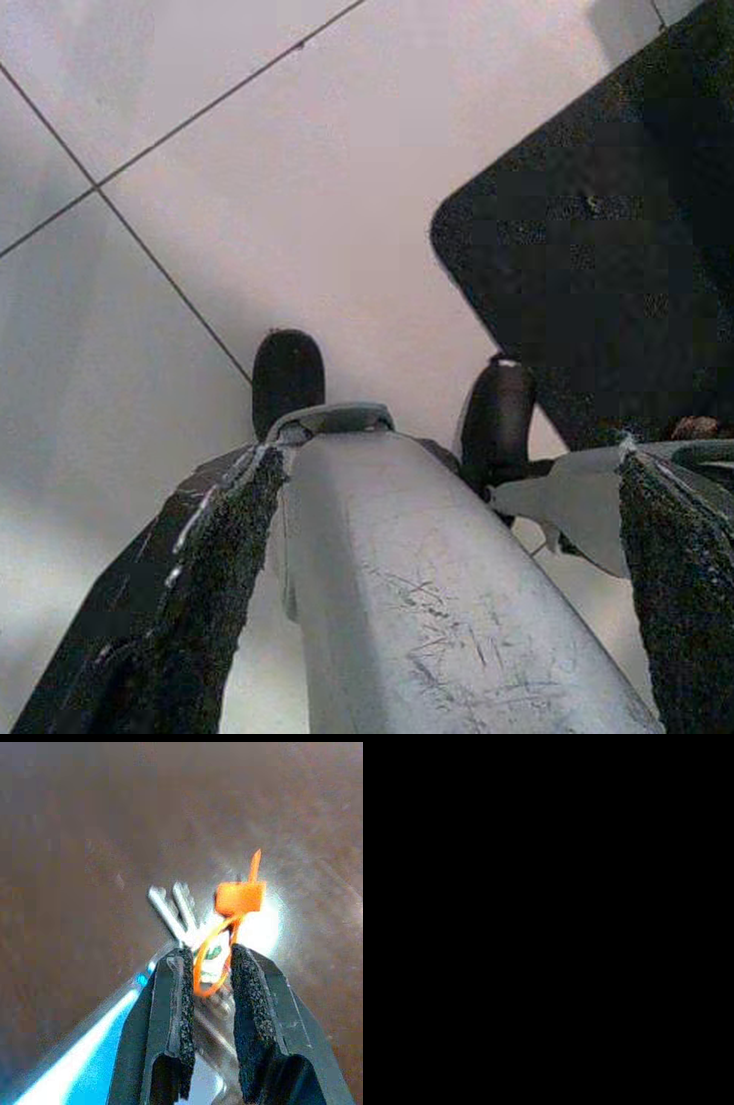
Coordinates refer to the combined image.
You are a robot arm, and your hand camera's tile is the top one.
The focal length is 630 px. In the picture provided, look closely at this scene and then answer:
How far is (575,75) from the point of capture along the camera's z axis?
675mm

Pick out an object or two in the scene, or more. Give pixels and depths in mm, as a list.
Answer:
- black mat [657, 230]: 704 mm

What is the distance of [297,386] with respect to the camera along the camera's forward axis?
589 millimetres

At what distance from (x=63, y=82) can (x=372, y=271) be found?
331 mm

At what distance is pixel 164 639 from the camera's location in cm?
7.1

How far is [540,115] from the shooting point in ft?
2.19

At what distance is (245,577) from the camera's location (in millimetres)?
102

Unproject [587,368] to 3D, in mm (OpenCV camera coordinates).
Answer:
(244, 1, 692)

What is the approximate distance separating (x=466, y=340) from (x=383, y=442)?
1.294 feet

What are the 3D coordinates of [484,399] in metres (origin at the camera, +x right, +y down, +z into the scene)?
(0.125, 0.035, 0.668)

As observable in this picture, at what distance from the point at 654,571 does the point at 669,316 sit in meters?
0.69

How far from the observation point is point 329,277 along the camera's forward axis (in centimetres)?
62.4

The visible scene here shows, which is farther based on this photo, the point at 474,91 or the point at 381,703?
the point at 474,91

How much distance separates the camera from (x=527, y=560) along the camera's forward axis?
0.557ft

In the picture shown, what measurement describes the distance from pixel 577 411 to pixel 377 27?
0.46 meters

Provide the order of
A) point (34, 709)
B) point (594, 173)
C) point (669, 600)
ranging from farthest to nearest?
point (594, 173), point (669, 600), point (34, 709)

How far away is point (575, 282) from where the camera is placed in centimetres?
68.2
